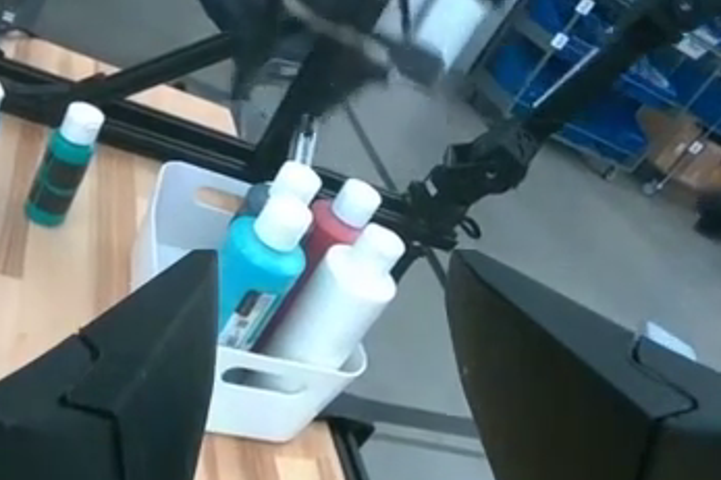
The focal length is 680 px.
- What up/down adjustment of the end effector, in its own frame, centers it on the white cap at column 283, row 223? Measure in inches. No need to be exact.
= down by 4
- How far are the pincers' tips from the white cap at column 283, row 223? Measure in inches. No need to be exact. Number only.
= 11
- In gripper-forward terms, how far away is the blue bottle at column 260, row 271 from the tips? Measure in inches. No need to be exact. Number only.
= 9
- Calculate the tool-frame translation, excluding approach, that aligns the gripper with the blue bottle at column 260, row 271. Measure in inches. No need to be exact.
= left by 1, then down by 5
